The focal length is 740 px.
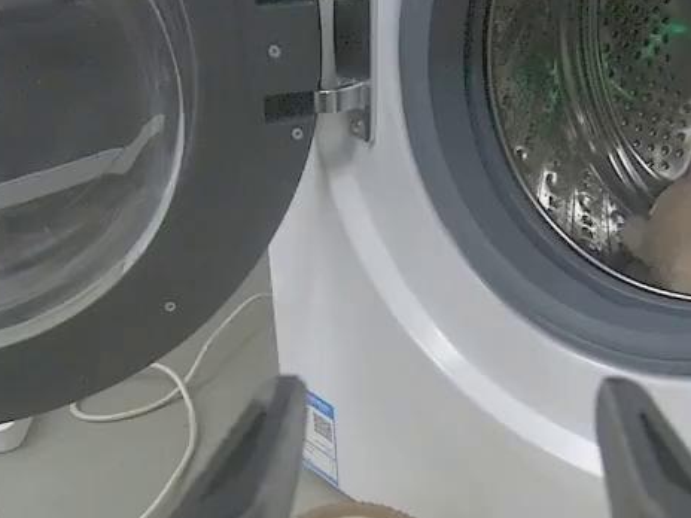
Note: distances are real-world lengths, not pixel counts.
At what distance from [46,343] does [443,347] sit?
277 mm

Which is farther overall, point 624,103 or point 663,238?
point 624,103

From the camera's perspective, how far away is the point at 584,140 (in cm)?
78.3

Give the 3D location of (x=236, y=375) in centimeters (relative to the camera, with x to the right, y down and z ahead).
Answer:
(-14.4, 15.6, 97.6)

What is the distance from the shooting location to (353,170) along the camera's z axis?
22.74 inches

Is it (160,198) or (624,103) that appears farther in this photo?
(624,103)

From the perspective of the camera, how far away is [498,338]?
52.3 centimetres

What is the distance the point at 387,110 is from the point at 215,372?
1.831ft

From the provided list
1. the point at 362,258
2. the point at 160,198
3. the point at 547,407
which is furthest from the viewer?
the point at 362,258

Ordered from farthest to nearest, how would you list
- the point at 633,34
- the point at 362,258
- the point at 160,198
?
the point at 633,34 → the point at 362,258 → the point at 160,198

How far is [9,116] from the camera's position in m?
0.395

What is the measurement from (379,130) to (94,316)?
23.5 cm

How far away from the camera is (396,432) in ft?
2.055

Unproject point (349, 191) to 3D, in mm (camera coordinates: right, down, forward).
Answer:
(4, -51, 581)

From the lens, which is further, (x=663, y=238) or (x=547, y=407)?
(x=663, y=238)

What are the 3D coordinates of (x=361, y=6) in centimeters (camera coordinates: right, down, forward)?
(1.2, -16.6, 51.1)

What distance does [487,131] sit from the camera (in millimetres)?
545

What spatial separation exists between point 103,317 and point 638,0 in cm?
59.2

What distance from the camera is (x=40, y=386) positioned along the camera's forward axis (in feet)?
1.692

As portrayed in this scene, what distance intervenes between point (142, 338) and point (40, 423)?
1.493 feet

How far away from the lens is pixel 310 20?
0.498 metres

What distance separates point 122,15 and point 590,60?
1.829 ft

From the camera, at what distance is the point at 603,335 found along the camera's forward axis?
1.500 ft
